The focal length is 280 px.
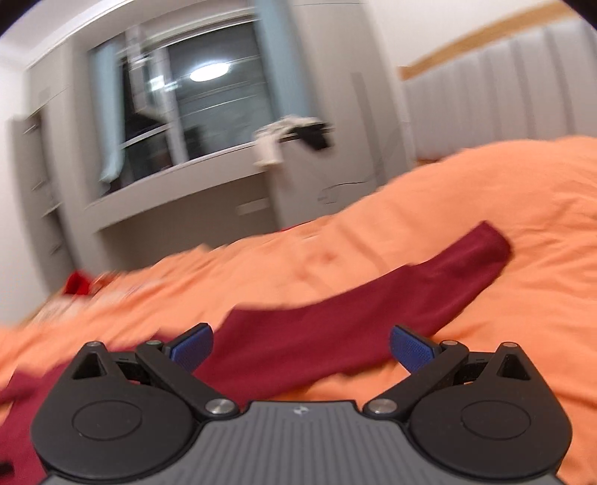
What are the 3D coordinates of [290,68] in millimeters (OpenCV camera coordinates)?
(-92, -1594, 1871)

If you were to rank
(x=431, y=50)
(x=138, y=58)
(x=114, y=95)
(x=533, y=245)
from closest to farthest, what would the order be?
1. (x=533, y=245)
2. (x=431, y=50)
3. (x=138, y=58)
4. (x=114, y=95)

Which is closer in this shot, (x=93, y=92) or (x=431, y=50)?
(x=431, y=50)

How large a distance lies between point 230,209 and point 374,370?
7.079 ft

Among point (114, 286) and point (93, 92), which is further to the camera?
point (93, 92)

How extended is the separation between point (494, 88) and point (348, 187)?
1205 mm

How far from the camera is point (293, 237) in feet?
1.823

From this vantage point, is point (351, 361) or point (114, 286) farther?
point (114, 286)

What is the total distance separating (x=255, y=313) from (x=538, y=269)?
34.1cm

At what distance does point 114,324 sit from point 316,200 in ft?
4.931

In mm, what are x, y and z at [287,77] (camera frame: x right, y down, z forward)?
(-115, -1505, 1896)

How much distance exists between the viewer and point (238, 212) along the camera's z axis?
2245 millimetres

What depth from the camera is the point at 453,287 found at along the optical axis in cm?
29.0

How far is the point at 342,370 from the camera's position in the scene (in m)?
0.248

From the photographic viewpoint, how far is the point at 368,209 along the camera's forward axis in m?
0.493

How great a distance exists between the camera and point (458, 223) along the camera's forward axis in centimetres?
34.0

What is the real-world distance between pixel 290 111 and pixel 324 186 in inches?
30.73

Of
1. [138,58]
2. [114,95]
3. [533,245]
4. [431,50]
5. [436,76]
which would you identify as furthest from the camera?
[114,95]

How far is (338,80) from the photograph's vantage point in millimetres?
1575

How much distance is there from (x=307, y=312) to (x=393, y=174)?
1735 mm

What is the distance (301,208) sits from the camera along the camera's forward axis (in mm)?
1786

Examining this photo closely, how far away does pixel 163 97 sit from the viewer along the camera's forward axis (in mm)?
1944

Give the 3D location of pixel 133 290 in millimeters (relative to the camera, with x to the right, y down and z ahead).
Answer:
(-428, 73, 608)
